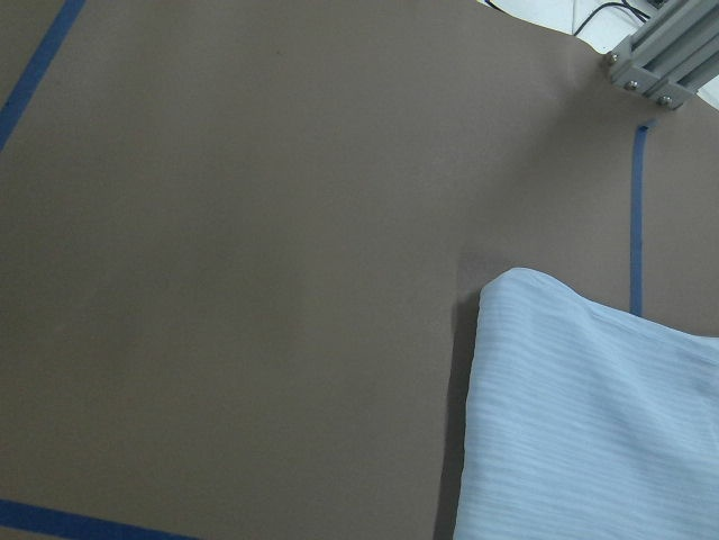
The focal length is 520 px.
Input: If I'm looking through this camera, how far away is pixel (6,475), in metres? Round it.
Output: 0.22 metres
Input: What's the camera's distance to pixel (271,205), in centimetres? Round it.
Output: 30 centimetres
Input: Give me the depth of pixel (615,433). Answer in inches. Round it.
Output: 12 inches
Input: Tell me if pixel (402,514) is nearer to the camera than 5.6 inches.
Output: No
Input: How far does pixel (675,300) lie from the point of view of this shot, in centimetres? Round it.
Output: 37 centimetres
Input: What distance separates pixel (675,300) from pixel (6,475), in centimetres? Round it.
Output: 41 centimetres
